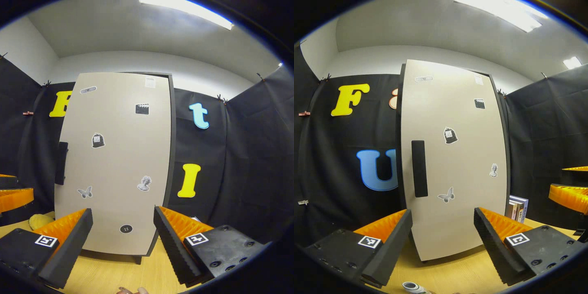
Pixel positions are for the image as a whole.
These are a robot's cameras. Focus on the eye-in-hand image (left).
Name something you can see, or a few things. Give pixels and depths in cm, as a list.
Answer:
- handle (61, 163): 36.4 cm

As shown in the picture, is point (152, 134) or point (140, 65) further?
point (140, 65)

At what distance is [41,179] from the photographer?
2.382 ft

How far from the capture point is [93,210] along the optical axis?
35.3cm

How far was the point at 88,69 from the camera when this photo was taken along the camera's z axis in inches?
47.80

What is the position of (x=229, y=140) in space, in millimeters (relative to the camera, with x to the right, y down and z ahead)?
(756, -64, 1015)

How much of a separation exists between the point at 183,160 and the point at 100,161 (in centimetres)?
72.8

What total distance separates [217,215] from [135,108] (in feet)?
3.69

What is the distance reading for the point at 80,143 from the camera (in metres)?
0.40

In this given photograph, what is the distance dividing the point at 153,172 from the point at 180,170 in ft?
2.09

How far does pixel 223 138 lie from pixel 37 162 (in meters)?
1.58

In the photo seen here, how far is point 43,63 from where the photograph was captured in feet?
3.13

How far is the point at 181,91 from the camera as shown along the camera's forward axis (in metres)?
1.11

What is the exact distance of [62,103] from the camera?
0.93m

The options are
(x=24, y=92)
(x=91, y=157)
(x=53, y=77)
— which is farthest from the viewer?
(x=53, y=77)

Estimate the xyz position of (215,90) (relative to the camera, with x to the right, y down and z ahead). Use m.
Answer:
(0.841, -0.736, 1.259)

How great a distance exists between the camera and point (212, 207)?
3.025 ft
